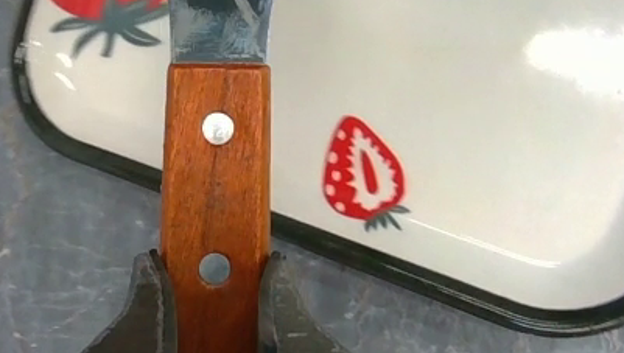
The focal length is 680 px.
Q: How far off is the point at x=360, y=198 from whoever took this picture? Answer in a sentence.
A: Relative to the camera, the point at x=360, y=198 sits at a depth of 0.256 m.
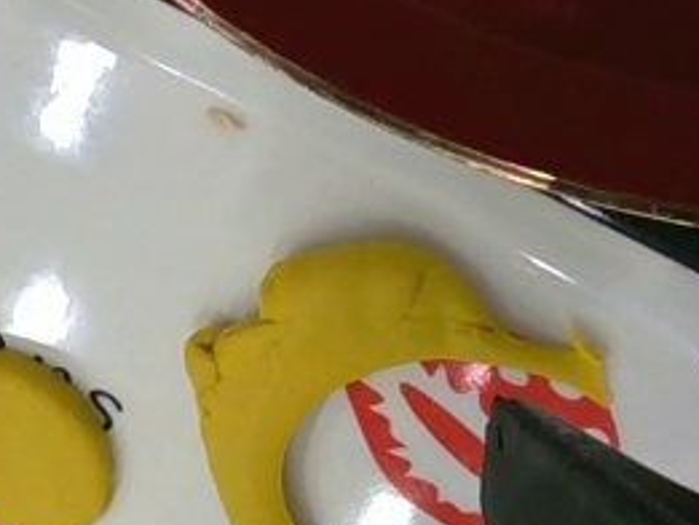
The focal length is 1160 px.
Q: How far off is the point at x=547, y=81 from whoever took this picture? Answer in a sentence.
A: Relative to the camera, the point at x=547, y=81 sits at a depth of 0.183 m.
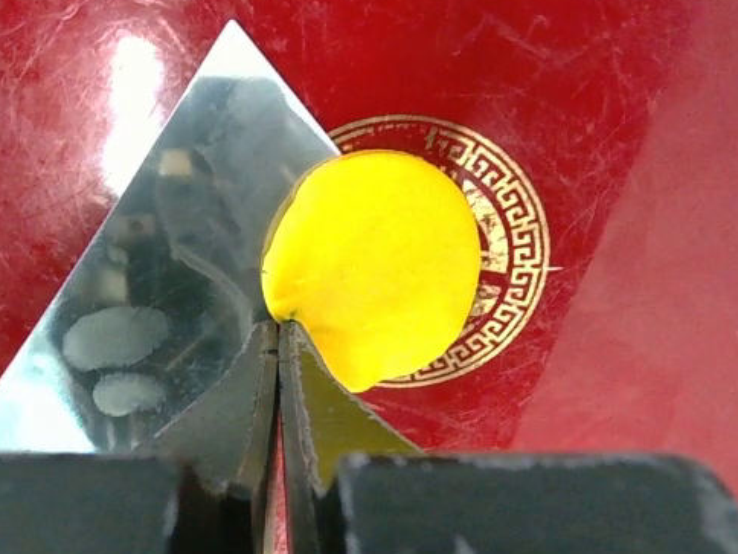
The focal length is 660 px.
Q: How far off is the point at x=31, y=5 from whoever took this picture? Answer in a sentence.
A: Relative to the camera, the point at x=31, y=5 sits at a depth of 0.137 m.
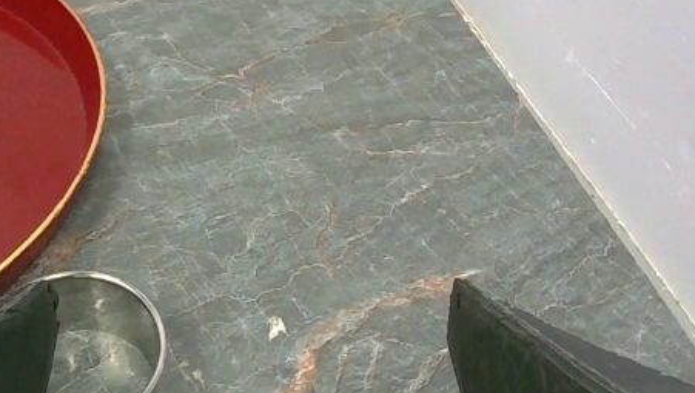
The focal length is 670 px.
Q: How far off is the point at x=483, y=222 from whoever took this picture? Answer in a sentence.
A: Relative to the camera, the point at x=483, y=222 sits at a depth of 0.335 m.
